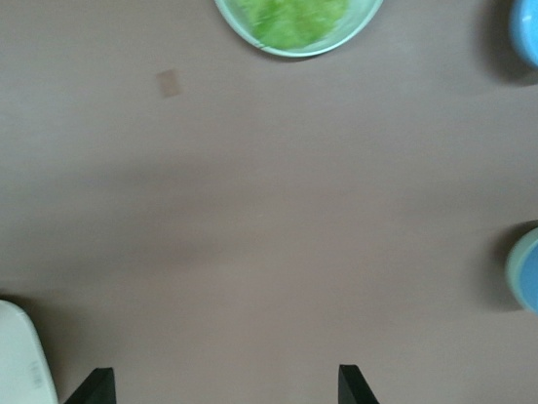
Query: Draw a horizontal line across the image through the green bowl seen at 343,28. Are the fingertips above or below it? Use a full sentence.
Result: The fingertips appear below the green bowl seen at 343,28 in the image.
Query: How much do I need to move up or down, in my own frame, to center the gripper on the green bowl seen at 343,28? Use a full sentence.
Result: In the gripper's own frame, the green bowl seen at 343,28's up/down displacement from the approach line is 26.5cm up.
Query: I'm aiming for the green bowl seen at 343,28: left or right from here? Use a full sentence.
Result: In the photo, the green bowl seen at 343,28 is found to the right of the gripper.
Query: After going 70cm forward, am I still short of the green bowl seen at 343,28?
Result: no
